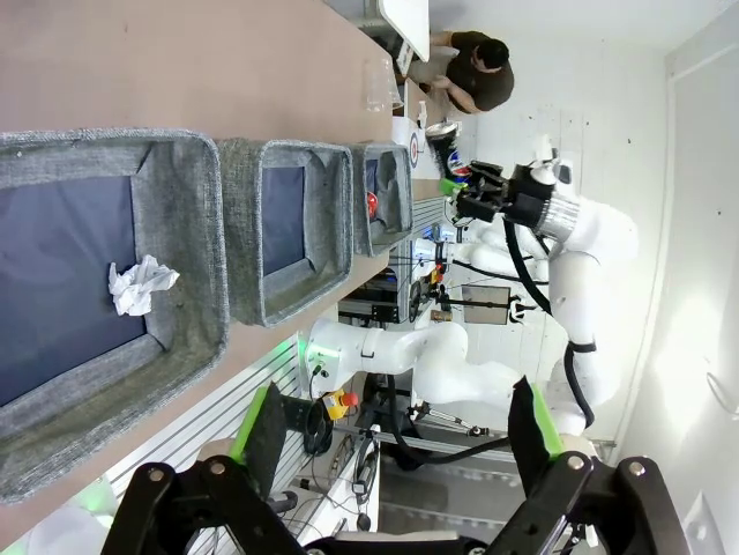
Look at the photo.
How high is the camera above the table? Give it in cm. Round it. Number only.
34
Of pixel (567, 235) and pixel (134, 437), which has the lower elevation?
pixel (134, 437)
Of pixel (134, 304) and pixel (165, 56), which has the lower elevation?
pixel (165, 56)
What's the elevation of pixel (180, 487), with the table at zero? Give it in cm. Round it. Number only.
27
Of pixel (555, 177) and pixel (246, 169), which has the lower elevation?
pixel (246, 169)
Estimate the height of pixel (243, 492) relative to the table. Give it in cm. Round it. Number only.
29
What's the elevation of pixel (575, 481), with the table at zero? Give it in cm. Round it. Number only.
36
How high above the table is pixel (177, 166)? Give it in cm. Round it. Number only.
4
